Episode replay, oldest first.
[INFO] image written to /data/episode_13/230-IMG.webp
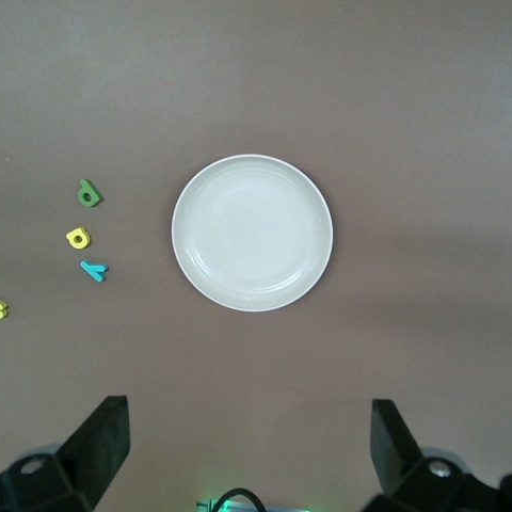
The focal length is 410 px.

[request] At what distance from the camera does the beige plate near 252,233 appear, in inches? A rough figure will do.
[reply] 21 inches.
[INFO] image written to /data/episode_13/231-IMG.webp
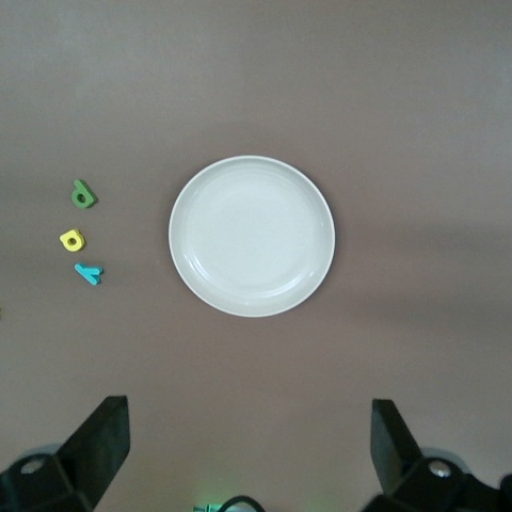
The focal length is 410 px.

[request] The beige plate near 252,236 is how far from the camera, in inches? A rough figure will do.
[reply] 20 inches.
